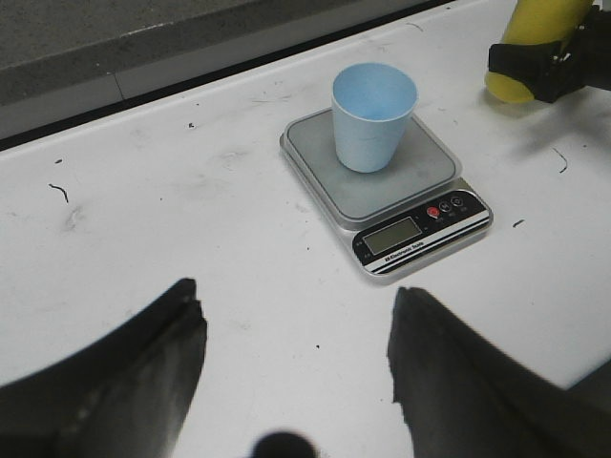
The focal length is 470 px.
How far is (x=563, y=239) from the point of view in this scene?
0.46 m

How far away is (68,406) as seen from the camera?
0.211 feet

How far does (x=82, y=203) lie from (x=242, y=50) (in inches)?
10.55

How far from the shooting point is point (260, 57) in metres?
0.62

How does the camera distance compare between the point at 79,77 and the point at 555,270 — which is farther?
the point at 79,77

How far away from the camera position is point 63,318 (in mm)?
410

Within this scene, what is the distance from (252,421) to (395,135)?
26.3 centimetres

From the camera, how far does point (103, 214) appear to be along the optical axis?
475 mm

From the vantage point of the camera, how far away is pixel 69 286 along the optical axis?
1.403 feet

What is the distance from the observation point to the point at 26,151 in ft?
1.72

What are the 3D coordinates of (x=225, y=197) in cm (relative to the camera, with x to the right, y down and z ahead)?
(-8.4, -1.0, 48.9)

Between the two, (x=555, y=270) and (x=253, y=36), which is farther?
(x=253, y=36)

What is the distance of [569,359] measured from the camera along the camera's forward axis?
0.39m

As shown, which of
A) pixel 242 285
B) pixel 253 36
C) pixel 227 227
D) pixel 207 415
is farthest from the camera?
pixel 253 36

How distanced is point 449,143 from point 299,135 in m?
0.18

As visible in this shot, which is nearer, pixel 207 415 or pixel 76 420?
pixel 76 420

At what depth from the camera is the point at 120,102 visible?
1.857ft

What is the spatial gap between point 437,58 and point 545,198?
24.5 centimetres

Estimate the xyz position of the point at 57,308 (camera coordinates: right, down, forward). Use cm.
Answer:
(-21.8, 8.9, 41.5)

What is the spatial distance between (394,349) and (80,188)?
46.0 cm

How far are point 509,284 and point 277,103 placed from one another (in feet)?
1.08

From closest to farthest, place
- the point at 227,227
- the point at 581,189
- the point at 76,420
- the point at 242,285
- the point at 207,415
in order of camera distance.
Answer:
the point at 76,420 → the point at 207,415 → the point at 242,285 → the point at 227,227 → the point at 581,189

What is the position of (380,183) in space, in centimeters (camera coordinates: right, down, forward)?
(7.2, -2.3, 45.4)
